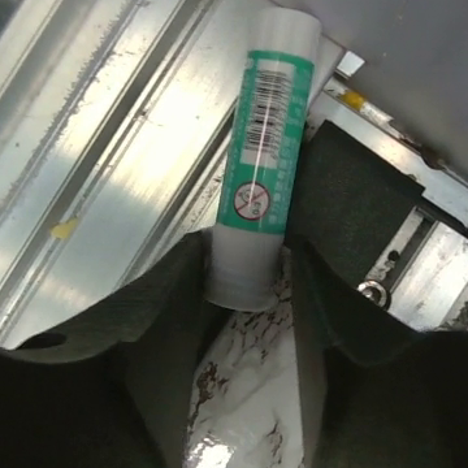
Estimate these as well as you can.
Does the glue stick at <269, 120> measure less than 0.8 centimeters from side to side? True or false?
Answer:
false
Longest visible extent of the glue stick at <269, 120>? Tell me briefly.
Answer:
8.0 centimeters or so.
